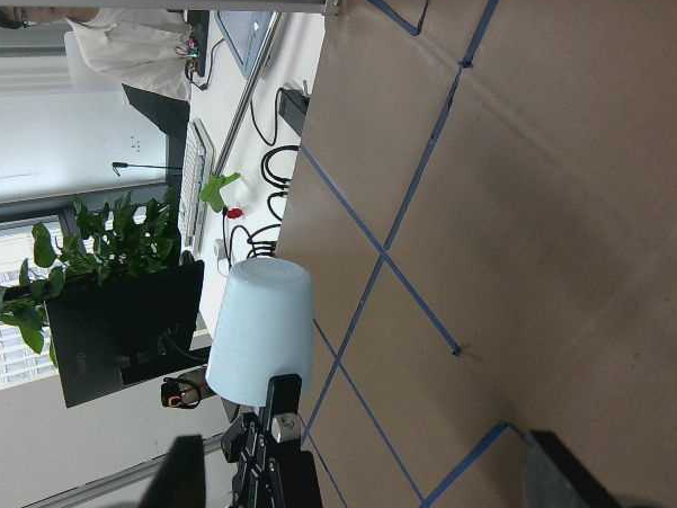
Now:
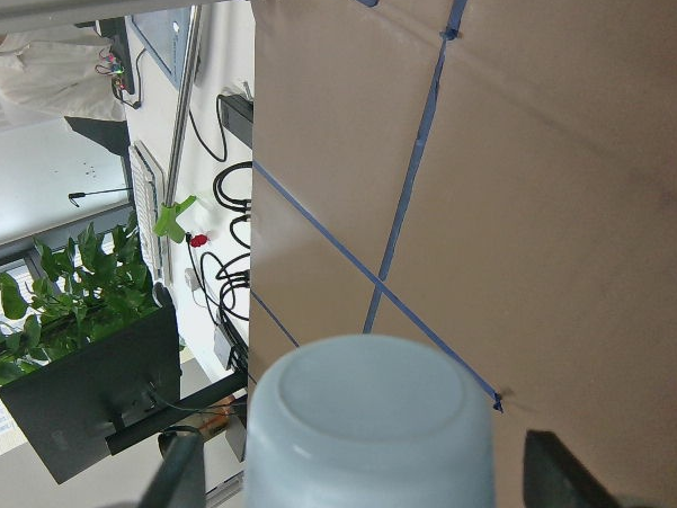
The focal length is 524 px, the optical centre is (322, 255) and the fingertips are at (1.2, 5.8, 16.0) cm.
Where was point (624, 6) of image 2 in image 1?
[577, 60]
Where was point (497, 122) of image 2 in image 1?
[487, 131]
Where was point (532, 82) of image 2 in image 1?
[514, 105]
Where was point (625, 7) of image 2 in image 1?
[578, 61]
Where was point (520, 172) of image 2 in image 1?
[498, 171]
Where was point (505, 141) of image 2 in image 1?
[490, 146]
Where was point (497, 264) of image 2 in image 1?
[472, 240]
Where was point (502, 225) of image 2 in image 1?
[480, 210]
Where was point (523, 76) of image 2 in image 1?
[509, 99]
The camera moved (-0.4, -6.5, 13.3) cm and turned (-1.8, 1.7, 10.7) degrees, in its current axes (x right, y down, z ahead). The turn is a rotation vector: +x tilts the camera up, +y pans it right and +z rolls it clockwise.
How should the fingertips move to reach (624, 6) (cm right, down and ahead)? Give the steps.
Match in image 1: (577, 60)
Lens distortion: small
Corrected for the turn = (577, 60) rotated by (1.8, -1.7, -10.7) degrees = (519, 1)
Disparity in x = 519 - 624 = -105 px
Pixels from centre = 519 - 322 = 197 px
Depth = (focal length * move right - pixels from centre * move ahead) / disparity = (524 * (-0.4) - 197 * 13.3) / (-105) = (-209.6 - 2620.1) / (-105) = -2829.7 / (-105) = 26.9 cm
Right of the camera: about 15.6 cm
Down from the camera: about -13.0 cm
Offset = (right, down, depth) - fingertips = (15.6, -13.0, 26.9) - (1.2, 5.8, 16.0) = (14.4, -18.8, 10.9) cm
Between the fingers? no
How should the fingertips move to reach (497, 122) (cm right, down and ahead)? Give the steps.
Match in image 1: (487, 131)
Lens distortion: small
Corrected for the turn = (487, 131) rotated by (1.8, -1.7, -10.7) degrees = (444, 87)
Disparity in x = 444 - 497 = -53 px
Pixels from centre = 444 - 322 = 122 px
Depth = (focal length * move right - pixels from centre * move ahead) / disparity = (524 * (-0.4) - 122 * 13.3) / (-53) = (-209.6 - 1622.6) / (-53) = -1832.2 / (-53) = 34.6 cm
Right of the camera = (x - centre x) * depth / focal length = (497 - 322) * 34.6 / 524 = 11.6 cm
Down from the camera = (y - centre y) * depth / focal length = (122 - 255) * 34.6 / 524 = -8.8 cm
Offset = (right, down, depth) - fingertips = (11.6, -8.8, 34.6) - (1.2, 5.8, 16.0) = (10.4, -14.6, 18.6) cm
Between the fingers? no
